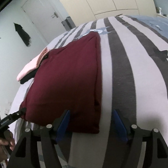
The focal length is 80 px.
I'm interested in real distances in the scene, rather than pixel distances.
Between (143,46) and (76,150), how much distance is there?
275 mm

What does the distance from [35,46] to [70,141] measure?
2409 millimetres

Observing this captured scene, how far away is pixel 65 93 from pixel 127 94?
11.1cm

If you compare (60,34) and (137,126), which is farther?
(60,34)

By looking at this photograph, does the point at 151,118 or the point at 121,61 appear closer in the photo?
the point at 151,118

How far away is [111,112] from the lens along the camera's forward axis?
10.7 cm

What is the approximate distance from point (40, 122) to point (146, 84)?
22.2 centimetres

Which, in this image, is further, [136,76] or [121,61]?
[121,61]

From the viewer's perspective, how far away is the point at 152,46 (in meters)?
0.138

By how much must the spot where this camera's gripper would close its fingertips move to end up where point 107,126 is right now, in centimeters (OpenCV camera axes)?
(1.9, 1.4, -2.9)

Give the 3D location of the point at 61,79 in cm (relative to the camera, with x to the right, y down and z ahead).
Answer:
(-5.2, -1.2, 18.1)

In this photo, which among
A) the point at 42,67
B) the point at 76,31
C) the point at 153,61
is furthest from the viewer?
the point at 76,31

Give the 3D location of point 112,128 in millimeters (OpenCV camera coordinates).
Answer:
(38, 61, 92)

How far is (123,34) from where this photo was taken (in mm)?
232

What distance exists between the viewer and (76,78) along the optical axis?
0.543ft

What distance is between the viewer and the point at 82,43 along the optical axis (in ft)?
0.879

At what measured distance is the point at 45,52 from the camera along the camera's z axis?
41.6 centimetres

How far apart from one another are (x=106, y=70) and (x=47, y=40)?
2.555 meters

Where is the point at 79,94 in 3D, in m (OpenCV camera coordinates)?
(-0.008, 0.019, 0.139)

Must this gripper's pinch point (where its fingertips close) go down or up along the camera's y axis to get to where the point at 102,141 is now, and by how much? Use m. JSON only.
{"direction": "down", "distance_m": 0.033}

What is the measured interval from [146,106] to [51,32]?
2.467 m

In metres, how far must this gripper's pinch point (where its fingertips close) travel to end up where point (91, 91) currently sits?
0.033

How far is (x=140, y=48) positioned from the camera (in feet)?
0.507

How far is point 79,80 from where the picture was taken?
0.158 m

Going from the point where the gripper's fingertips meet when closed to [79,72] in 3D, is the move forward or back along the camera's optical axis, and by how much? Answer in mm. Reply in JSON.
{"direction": "forward", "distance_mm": 45}

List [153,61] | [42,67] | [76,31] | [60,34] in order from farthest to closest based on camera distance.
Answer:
[60,34] > [76,31] > [42,67] > [153,61]

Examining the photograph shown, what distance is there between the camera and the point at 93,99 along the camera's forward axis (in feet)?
0.404
